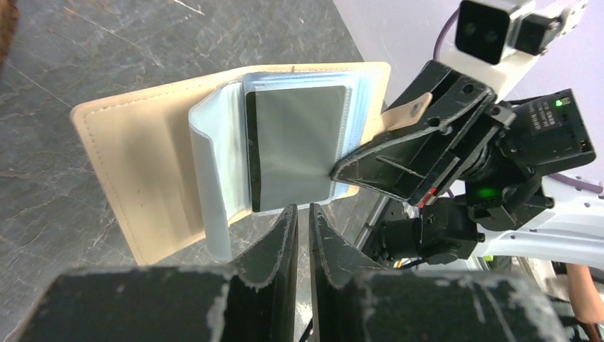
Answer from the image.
1. Range to the surface at (x=394, y=192)? [centimetres]
23.8cm
2. Which is the closer of the two, the surface at (x=218, y=39) or the surface at (x=476, y=42)?
the surface at (x=476, y=42)
3. The surface at (x=486, y=95) further away than the surface at (x=169, y=274)? Write 1 for yes and 0 for no.
1
4. What's the distance from my viewpoint to the surface at (x=212, y=146)? [centimetres]
13.2cm
5. I'd like to know the distance between the surface at (x=476, y=42) and the surface at (x=394, y=192). [centimetres]
12.5cm
